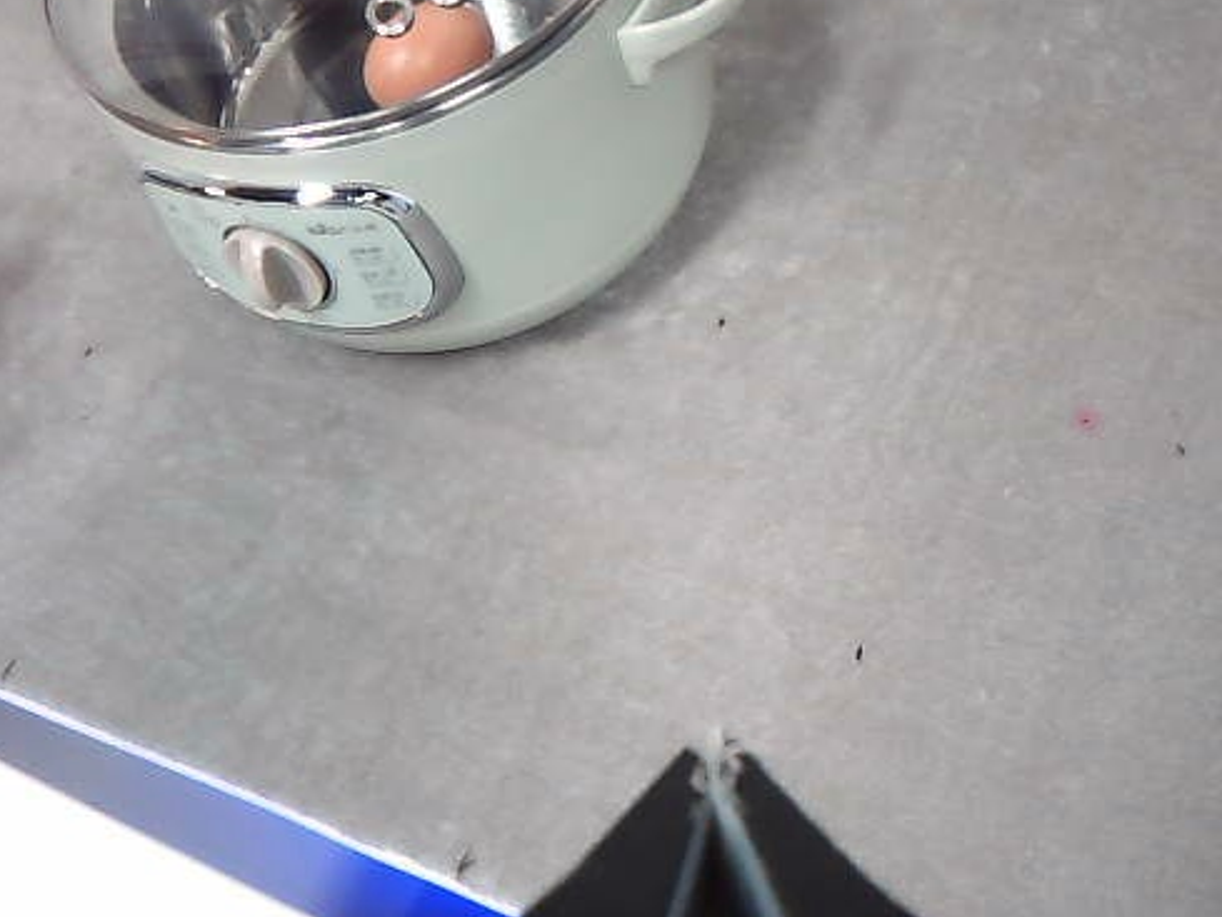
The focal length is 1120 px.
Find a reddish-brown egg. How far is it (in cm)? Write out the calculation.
Pixel: (423, 58)
Opposite edges: (365, 80), (482, 17)
Span in pixels = √((482 − 365)² + (80 − 17)²) = 133 px
Real span ≈ 5.6 cm
Distance = focal length × real span ÷ span in pixels = 1120 × 5.6 ÷ 133 = 47.2 cm
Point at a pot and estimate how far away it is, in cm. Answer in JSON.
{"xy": [406, 198], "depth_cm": 39.8}
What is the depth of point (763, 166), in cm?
52.0
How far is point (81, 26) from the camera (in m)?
0.424
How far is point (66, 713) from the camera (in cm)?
44.6
